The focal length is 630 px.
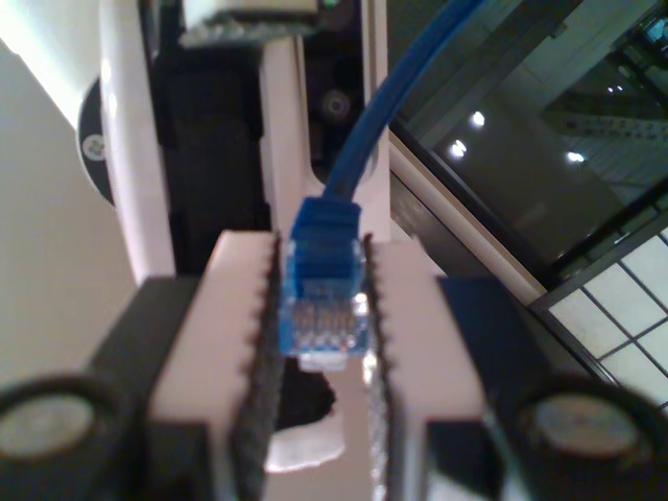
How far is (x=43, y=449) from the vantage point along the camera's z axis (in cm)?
6.6

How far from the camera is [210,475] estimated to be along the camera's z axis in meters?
0.067

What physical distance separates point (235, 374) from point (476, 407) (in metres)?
0.029

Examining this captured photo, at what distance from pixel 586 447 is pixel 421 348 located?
2.6cm

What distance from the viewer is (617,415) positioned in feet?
0.225

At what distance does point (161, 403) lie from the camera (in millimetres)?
75

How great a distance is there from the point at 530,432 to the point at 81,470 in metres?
0.045

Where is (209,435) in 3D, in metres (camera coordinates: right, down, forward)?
(-0.014, 0.020, 0.071)

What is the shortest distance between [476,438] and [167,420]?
0.114 ft

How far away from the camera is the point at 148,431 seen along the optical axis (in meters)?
0.072

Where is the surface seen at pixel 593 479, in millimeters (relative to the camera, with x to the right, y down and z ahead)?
(26, 22, 63)

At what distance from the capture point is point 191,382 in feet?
0.262

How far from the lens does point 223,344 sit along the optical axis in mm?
86

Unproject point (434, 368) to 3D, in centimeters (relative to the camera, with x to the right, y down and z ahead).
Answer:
(1.3, 1.5, 8.1)

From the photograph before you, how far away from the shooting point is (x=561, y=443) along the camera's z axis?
0.064 meters

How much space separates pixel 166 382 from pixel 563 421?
0.046 m

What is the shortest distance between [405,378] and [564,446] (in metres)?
0.022

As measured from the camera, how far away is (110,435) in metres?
0.066
